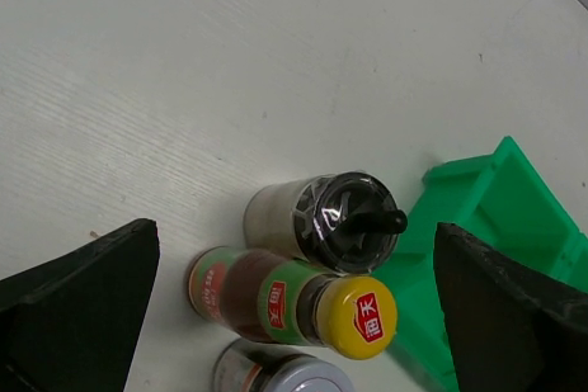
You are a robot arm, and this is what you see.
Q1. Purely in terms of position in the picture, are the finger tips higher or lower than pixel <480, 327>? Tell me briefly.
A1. The finger tips are higher in the picture.

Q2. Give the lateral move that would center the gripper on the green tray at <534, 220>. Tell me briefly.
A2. 20.9 centimetres right, more or less.

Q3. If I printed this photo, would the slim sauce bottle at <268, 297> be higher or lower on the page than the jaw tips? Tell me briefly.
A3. In the photo, the slim sauce bottle at <268, 297> appears lower than the jaw tips.

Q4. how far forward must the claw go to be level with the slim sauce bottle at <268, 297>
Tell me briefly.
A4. Approximately 2.4 centimetres.

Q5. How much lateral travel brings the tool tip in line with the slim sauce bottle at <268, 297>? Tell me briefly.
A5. It comes to 1.5 centimetres left.

